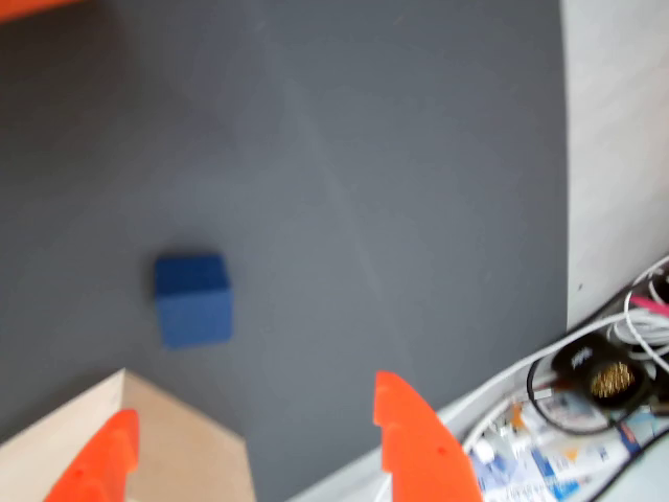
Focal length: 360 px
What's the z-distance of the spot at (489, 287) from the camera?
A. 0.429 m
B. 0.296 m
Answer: B
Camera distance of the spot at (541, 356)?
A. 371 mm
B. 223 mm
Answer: A
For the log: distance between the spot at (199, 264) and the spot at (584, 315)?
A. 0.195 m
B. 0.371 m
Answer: B
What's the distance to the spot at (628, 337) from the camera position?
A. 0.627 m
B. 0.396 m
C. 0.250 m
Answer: B
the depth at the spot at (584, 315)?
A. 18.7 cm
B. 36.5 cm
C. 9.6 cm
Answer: B
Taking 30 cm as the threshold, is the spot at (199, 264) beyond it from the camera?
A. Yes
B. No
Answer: B
